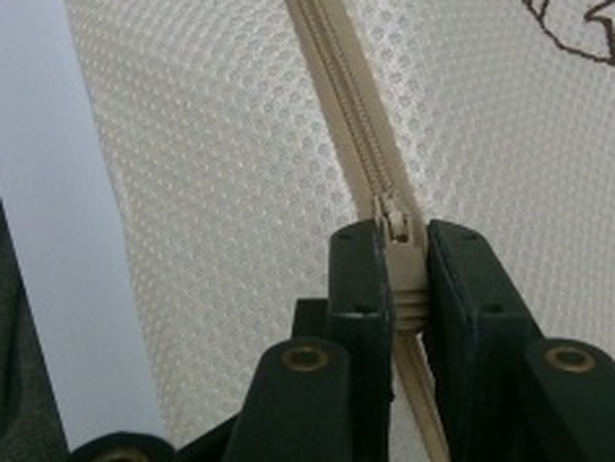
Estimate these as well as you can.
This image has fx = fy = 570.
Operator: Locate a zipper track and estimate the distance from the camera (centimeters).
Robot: (324,48), 13.5 centimeters
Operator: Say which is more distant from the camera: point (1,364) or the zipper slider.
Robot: point (1,364)
